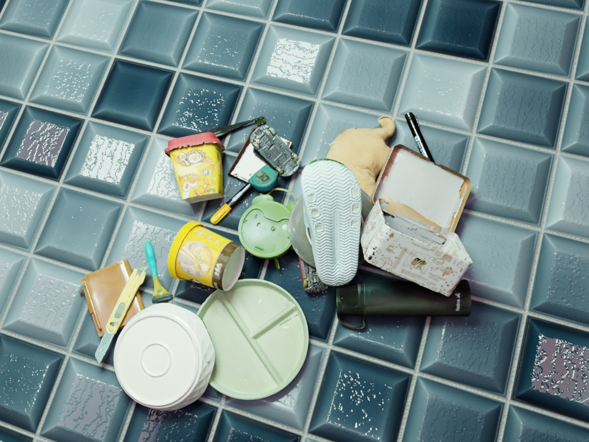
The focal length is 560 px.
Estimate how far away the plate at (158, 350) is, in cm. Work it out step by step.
Edge pixels: (164, 303), (164, 410)
Real size ≈ 20.4 cm
Apparent size = 410 − 303 = 107 px
Depth = focal length × real size / apparent size = 560 × 20.4 / 107 = 106.8 cm
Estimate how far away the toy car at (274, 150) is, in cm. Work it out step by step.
Edge pixels: (255, 128), (294, 173)
Real size ≈ 12.3 cm
Apparent size = √((294 − 255)² + (173 − 128)²) = 60 px
Depth = focal length × real size / apparent size = 560 × 12.3 / 60 = 114.8 cm
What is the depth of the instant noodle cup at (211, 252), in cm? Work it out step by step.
Edge pixels: (171, 244), (241, 271)
Real size ≈ 14.5 cm
Apparent size = √((241 − 171)² + (271 − 244)²) = 75 px
Depth = focal length × real size / apparent size = 560 × 14.5 / 75 = 108.3 cm
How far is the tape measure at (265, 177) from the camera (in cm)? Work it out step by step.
Edge pixels: (255, 189), (275, 170)
Real size ≈ 5.8 cm
Apparent size = √((275 − 255)² + (189 − 170)²) = 28 px
Depth = focal length × real size / apparent size = 560 × 5.8 / 28 = 116.0 cm
